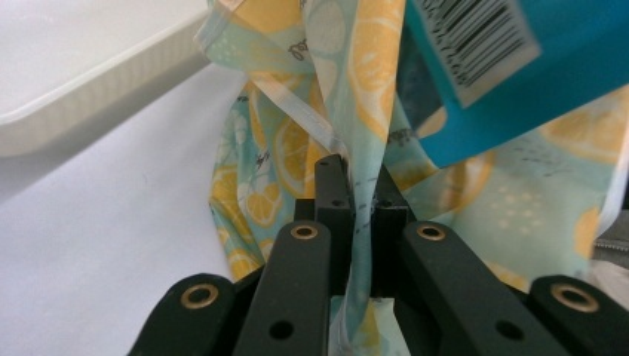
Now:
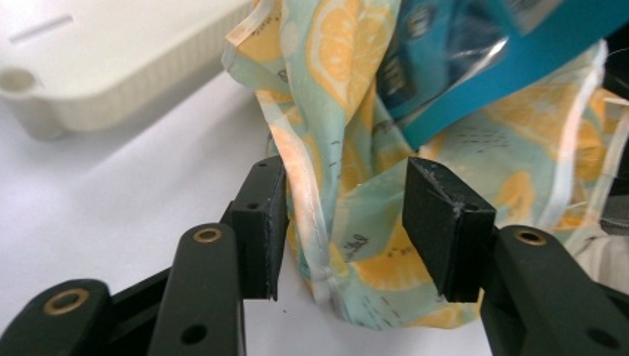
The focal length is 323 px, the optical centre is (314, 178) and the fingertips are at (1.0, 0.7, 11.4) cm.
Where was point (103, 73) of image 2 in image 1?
[22, 94]
